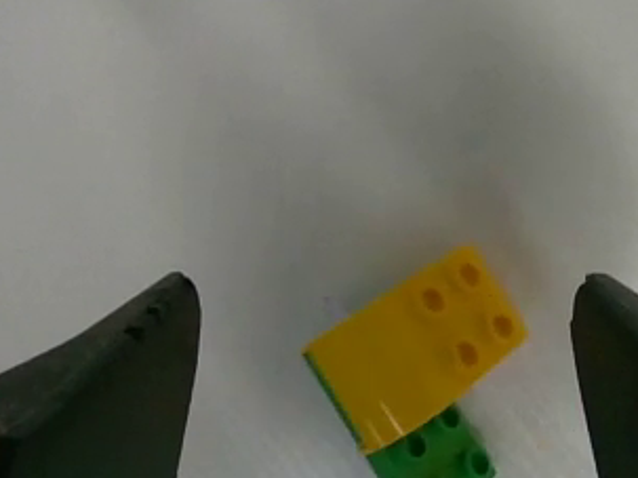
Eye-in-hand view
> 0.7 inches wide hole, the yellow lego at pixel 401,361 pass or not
Nope
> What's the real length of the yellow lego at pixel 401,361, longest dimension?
2.1 inches
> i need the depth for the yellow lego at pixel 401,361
8.0 inches
